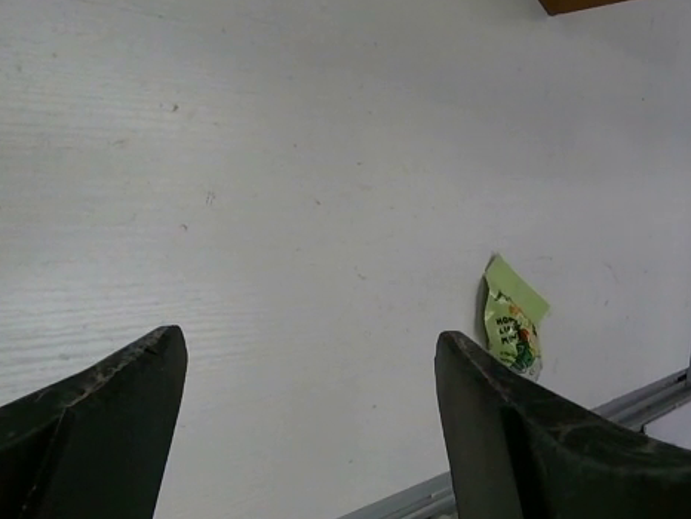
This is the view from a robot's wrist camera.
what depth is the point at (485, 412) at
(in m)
~0.101 metres
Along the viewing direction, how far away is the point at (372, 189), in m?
~0.354 metres
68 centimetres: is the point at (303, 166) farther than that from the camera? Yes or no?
No
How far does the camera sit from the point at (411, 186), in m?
~0.375 metres
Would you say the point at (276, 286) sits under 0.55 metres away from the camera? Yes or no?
Yes
